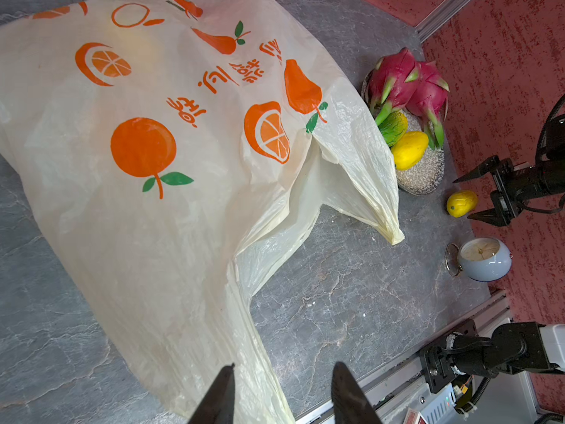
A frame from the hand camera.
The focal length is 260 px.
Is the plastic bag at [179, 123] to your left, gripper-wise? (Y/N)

Y

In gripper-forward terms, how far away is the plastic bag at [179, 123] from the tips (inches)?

about 5.8 inches

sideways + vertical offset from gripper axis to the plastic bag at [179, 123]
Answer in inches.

3.1 inches to the left, then 2.6 inches up

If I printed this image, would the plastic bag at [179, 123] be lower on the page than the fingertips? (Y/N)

N

